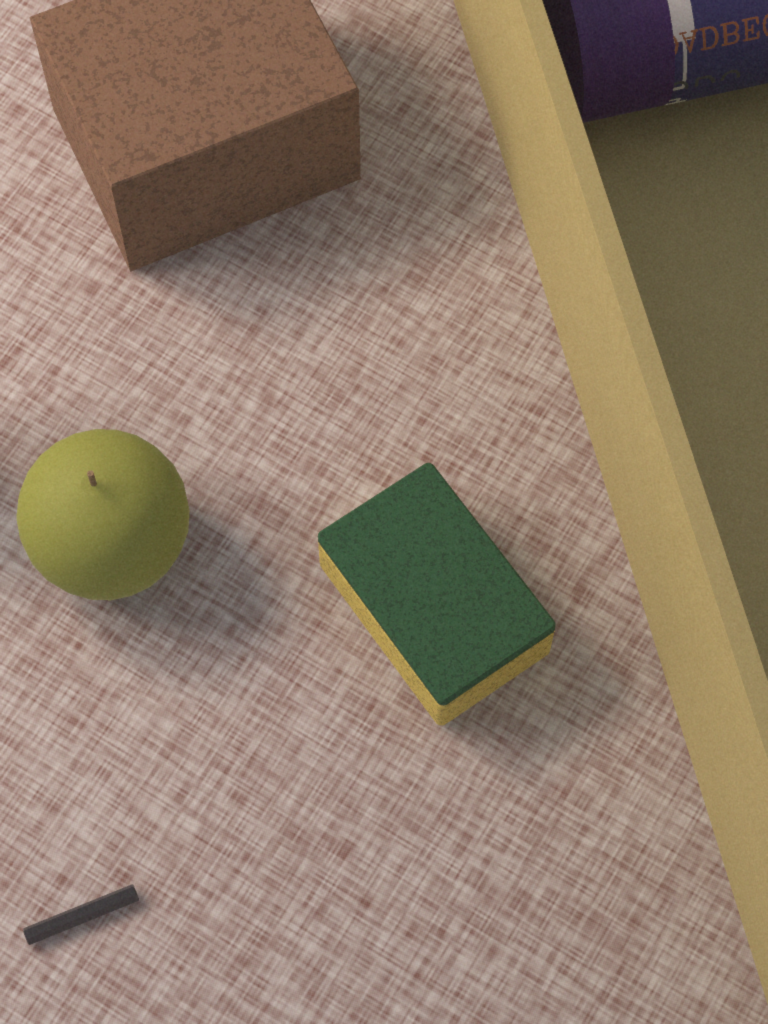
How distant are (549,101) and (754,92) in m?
0.170

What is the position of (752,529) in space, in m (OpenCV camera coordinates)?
(0.151, 0.007, 0.888)

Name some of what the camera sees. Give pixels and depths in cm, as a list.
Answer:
- sponge [435, 593]: 84.5 cm

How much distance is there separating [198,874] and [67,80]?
1.073ft

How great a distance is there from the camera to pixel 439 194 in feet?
3.122

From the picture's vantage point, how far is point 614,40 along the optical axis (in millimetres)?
900

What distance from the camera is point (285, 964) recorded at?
824mm

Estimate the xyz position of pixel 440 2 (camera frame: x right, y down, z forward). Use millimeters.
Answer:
(26, -233, 990)

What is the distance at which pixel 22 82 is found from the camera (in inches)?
38.33

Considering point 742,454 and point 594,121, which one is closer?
point 742,454

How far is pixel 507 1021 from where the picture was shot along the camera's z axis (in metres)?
0.815

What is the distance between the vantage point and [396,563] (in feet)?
2.788

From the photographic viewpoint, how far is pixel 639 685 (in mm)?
866

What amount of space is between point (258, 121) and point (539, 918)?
0.338 metres

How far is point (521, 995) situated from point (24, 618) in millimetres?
249

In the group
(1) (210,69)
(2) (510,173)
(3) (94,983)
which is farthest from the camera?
(2) (510,173)

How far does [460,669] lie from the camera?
833 millimetres
